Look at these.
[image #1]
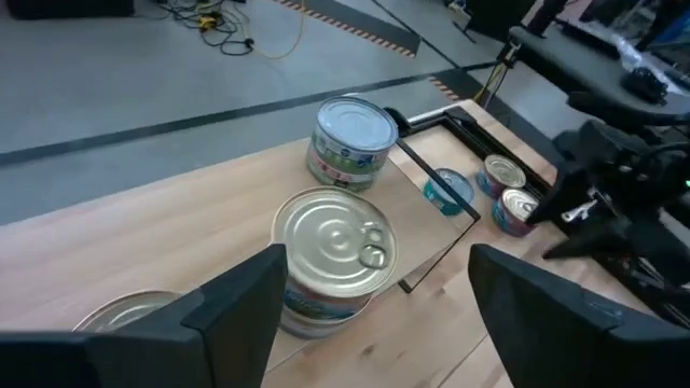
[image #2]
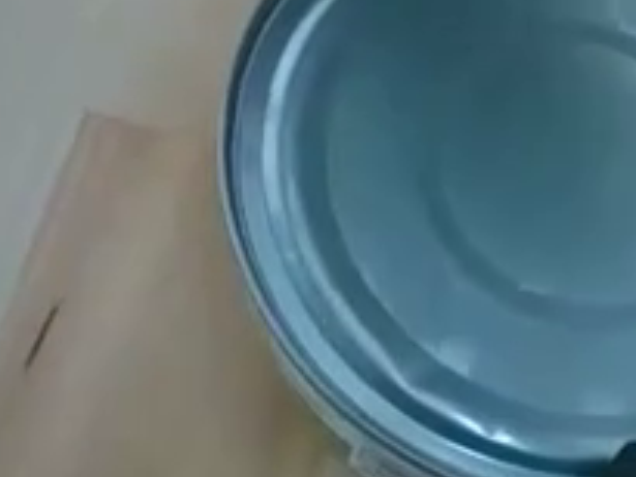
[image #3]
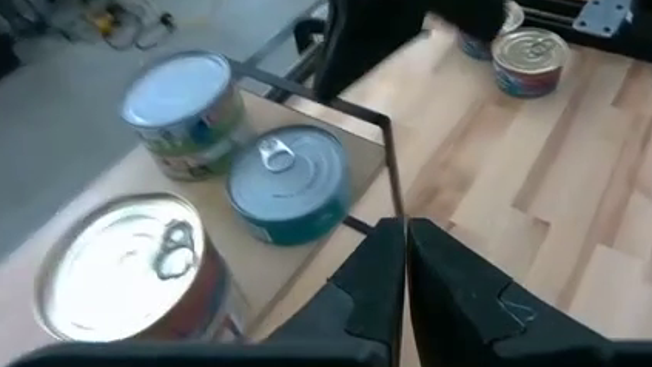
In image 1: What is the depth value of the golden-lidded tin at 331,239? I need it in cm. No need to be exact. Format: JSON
{"result_cm": 23}

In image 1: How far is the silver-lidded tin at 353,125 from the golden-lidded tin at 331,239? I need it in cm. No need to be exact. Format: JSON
{"result_cm": 16}

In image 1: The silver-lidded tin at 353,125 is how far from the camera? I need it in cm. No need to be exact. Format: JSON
{"result_cm": 35}

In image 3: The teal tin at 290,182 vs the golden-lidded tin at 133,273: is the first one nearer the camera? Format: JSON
{"result": false}

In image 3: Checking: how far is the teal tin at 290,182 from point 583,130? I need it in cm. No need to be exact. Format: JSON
{"result_cm": 37}

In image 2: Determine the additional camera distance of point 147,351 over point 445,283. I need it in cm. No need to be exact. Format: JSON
{"result_cm": 3}

